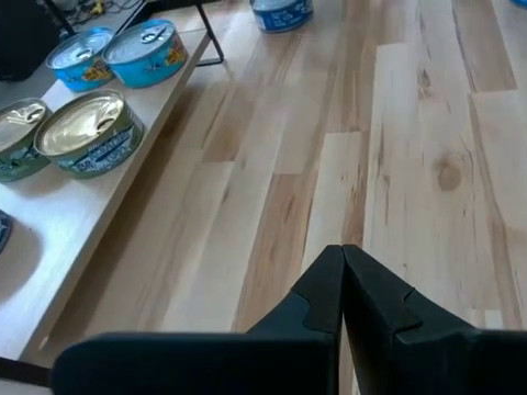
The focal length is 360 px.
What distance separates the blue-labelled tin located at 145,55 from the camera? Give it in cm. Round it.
37 cm
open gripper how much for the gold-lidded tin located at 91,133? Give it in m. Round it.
0.08 m
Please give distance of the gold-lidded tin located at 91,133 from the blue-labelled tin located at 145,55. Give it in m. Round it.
0.11 m
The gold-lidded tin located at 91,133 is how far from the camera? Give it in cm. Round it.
30 cm
